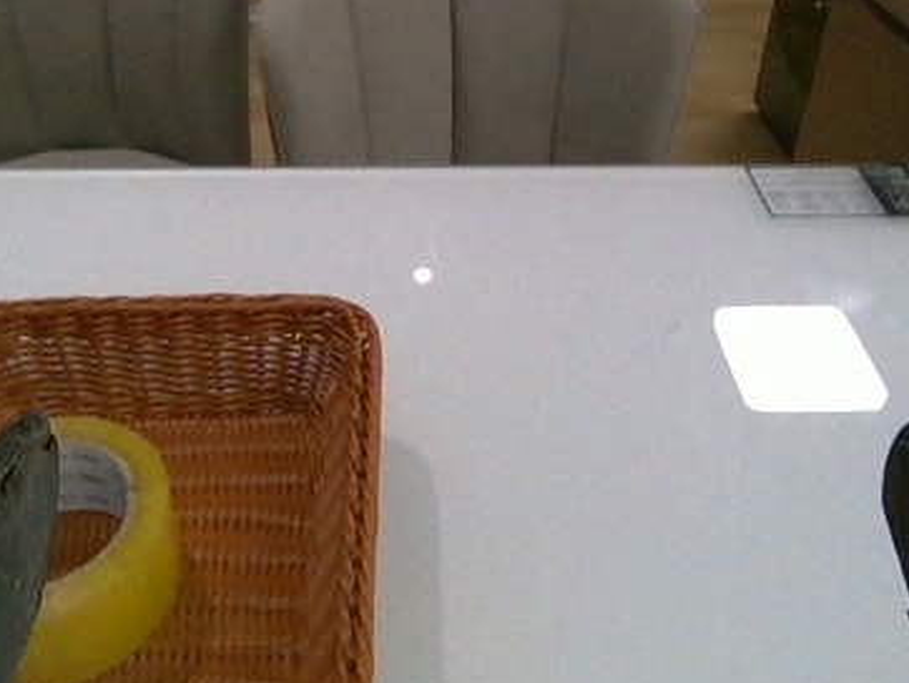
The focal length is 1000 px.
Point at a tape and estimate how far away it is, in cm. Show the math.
Location: (106, 603)
Edge pixels: (92, 677), (124, 428)
Span in pixels = √((124 - 92)² + (677 - 428)²) = 251 px
Actual span ≈ 11.0 cm
Depth = focal length × actual span / span in pixels = 1000 × 11.0 / 251 = 43.8 cm
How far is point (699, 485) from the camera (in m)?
0.541
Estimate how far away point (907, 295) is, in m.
0.693
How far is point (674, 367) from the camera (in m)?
0.626
